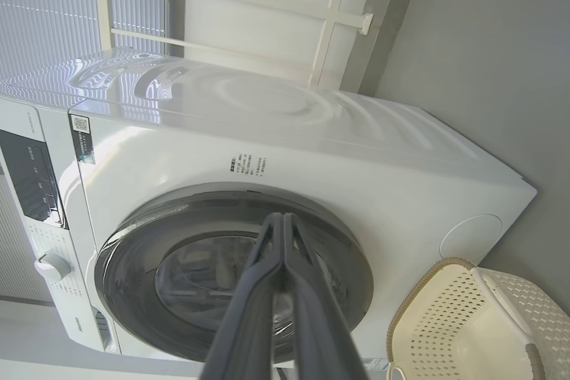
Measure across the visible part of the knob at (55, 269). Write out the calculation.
Actual size ≈ 5.2 cm
Edges: (42, 255), (63, 278)
Size in the image = √((63 − 42)² + (278 − 255)²) = 31 px
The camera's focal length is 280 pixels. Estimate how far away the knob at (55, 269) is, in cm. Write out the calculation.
Distance from the camera = focal length × actual size ÷ size in the image = 280 × 5.2 ÷ 31 = 47.0 cm
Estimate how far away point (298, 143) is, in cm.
37.0
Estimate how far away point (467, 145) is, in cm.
51.2
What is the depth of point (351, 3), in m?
0.99
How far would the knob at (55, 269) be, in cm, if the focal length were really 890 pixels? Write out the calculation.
Distance from the camera = focal length × actual size ÷ size in the image = 890 × 5.2 ÷ 31 = 149.3 cm
